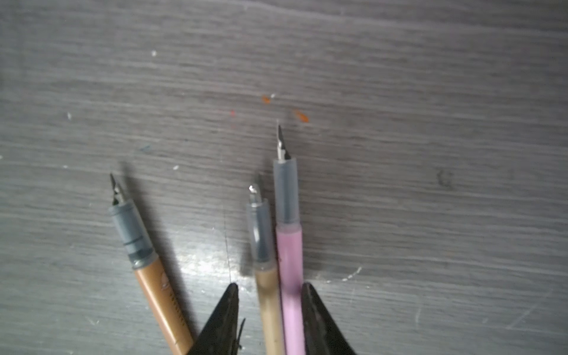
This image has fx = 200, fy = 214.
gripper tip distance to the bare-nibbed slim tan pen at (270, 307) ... 0.009 m.
